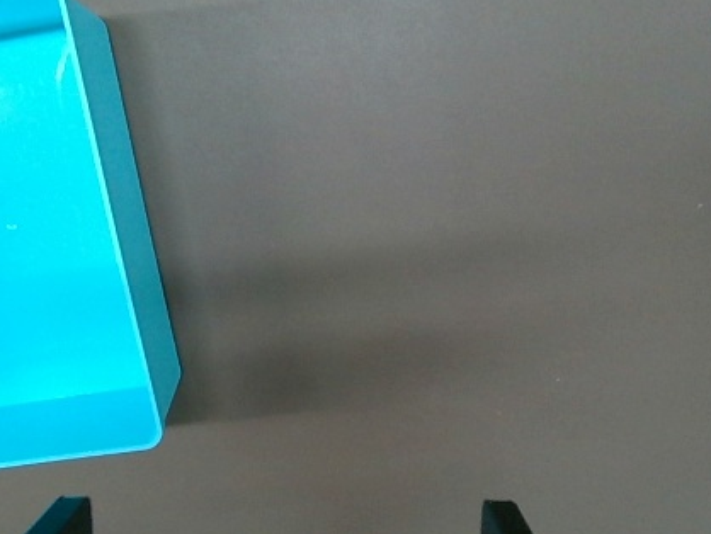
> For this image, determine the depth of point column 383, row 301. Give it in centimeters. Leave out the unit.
54.7
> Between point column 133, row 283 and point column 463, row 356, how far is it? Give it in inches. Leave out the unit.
10.8
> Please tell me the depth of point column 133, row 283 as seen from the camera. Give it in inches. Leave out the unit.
17.6
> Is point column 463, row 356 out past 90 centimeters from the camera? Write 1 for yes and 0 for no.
0
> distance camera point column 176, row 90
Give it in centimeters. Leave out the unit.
50.3
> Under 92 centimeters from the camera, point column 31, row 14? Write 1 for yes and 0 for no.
1
